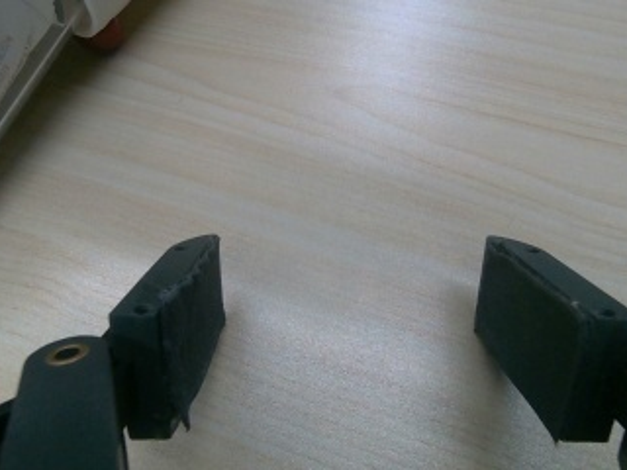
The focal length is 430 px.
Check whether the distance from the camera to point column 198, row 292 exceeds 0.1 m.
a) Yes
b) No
b)
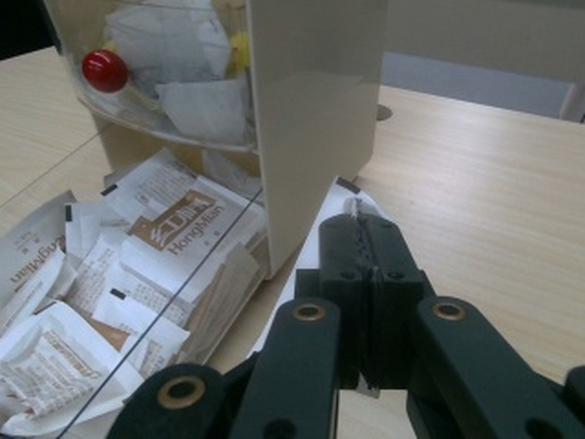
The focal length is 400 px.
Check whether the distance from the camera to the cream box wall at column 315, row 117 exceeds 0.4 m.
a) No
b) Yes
a)
